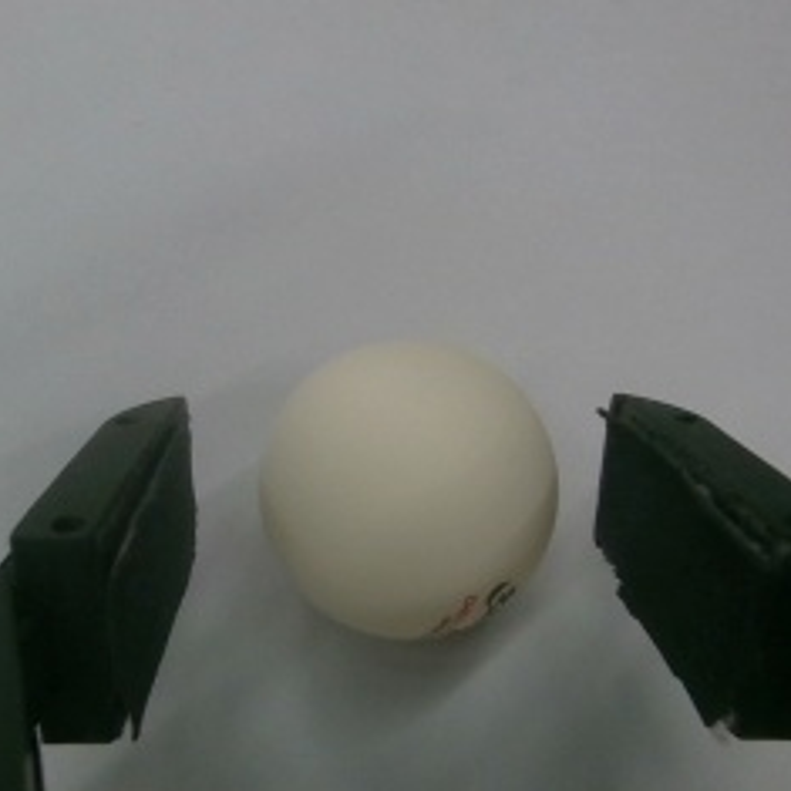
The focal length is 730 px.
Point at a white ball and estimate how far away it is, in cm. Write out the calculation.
Location: (408, 493)
Endpoints: (260, 491), (557, 491)
Span in the image = 557 - 260 = 297 px
Real span ~ 3.7 cm
Depth = focal length * real span / span in the image = 730 * 3.7 / 297 = 9.1 cm
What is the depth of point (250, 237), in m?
0.15
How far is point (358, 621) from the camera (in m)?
0.09
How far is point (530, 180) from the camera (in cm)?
16.4
